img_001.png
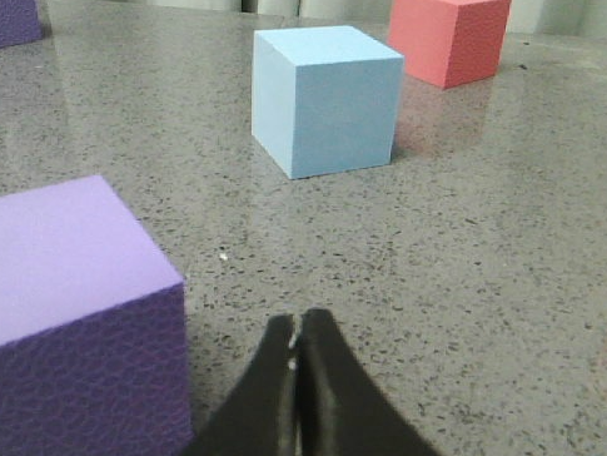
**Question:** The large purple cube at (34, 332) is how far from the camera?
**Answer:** around 0.130 metres

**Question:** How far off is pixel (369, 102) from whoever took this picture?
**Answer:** around 0.310 metres

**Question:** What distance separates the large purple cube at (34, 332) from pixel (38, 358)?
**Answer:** around 0.007 metres

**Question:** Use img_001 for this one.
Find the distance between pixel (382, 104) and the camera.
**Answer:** around 0.314 metres

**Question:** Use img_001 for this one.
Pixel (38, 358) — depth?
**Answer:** around 0.133 metres

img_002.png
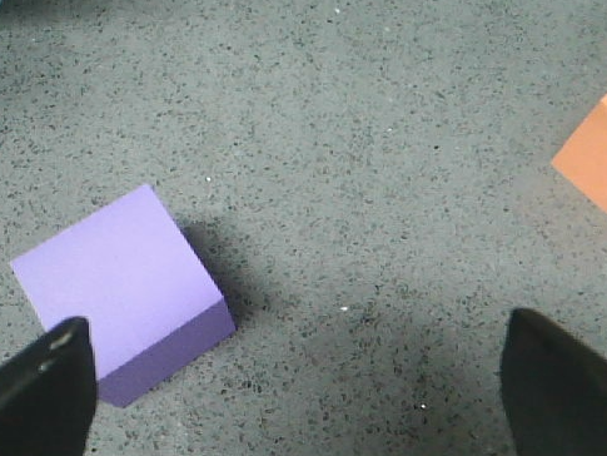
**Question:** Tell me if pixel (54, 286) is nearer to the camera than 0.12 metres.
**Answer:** no

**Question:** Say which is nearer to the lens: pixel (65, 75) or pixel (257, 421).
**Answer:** pixel (257, 421)

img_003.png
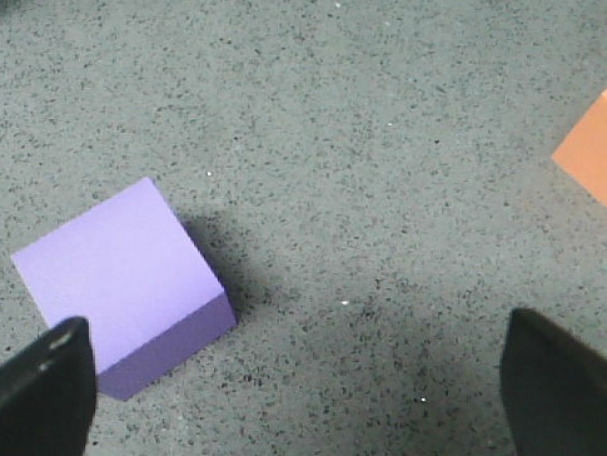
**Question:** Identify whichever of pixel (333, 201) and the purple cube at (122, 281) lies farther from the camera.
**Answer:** pixel (333, 201)

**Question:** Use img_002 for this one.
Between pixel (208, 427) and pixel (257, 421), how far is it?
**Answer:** around 0.021 metres

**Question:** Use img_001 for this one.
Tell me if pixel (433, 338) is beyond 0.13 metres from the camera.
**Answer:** yes

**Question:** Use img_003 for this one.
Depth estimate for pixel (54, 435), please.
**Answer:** around 0.100 metres

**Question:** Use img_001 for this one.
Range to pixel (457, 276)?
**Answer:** around 0.251 metres

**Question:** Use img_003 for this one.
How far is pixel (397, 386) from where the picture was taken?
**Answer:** around 0.285 metres

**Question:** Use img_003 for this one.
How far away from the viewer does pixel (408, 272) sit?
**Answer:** around 0.303 metres

